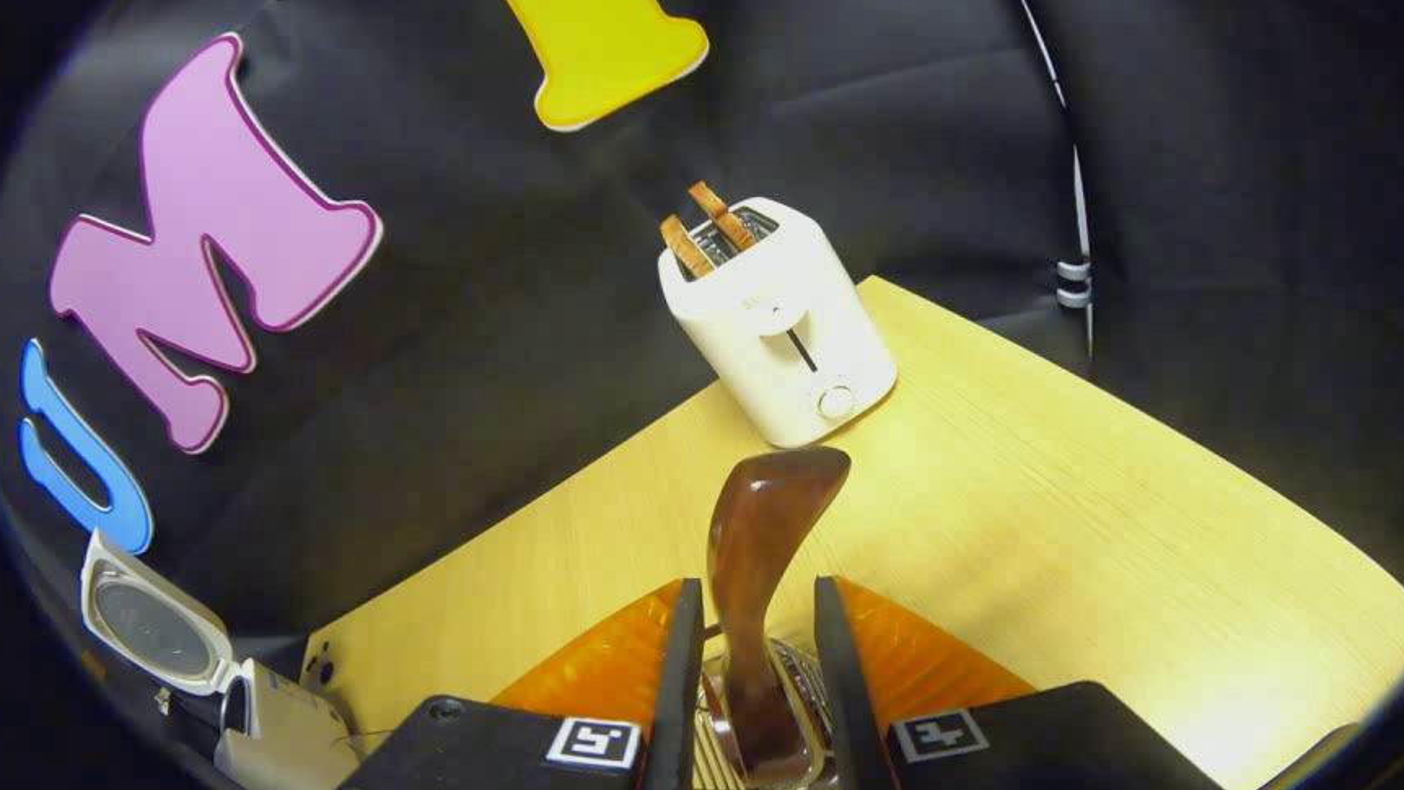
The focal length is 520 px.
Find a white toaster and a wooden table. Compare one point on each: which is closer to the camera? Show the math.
White toaster: at (779, 323), depth ≈ 36.0 cm
Wooden table: at (1075, 544), depth ≈ 23.7 cm
Comparison: 23.7 < 36.0
Answer: wooden table
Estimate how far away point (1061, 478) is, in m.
0.276
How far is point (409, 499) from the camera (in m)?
0.512
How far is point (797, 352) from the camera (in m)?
0.379
